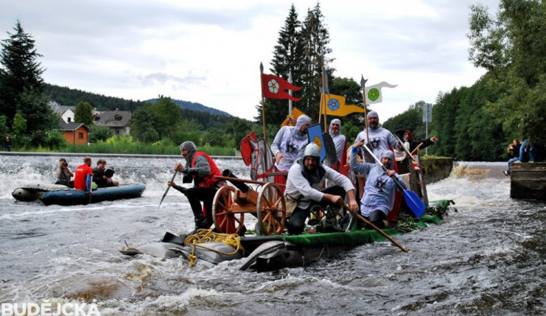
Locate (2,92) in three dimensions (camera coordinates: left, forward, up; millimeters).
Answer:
(18380, 37797, 4457)

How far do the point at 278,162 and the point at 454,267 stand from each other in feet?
11.1

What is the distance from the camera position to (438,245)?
8823mm

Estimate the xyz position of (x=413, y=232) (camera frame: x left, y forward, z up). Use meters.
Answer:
(-2.46, 9.76, -1.31)

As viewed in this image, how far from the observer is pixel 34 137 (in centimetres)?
3171

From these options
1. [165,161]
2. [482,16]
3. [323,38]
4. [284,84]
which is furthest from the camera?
[323,38]

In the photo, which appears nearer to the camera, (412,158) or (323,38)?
(412,158)

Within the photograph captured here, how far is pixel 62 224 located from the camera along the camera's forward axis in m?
12.6

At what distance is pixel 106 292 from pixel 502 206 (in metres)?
12.6

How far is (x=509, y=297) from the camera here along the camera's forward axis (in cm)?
577

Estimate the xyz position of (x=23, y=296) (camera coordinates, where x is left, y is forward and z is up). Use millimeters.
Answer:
(2606, 5820, -1449)

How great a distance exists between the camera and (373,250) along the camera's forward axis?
819cm

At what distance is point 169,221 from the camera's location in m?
13.5

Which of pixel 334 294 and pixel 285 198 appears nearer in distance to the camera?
pixel 334 294

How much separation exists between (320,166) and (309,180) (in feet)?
0.84

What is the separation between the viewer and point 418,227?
32.7ft

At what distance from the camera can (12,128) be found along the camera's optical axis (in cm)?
3461

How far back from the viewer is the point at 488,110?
25943 mm

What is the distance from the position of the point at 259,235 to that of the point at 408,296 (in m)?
2.39

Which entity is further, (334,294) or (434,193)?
(434,193)

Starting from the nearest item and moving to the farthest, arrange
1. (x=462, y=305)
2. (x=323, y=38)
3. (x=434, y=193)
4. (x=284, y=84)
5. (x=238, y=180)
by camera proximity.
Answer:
(x=462, y=305) → (x=238, y=180) → (x=284, y=84) → (x=434, y=193) → (x=323, y=38)

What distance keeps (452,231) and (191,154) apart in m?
5.14

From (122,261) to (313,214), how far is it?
9.52 feet
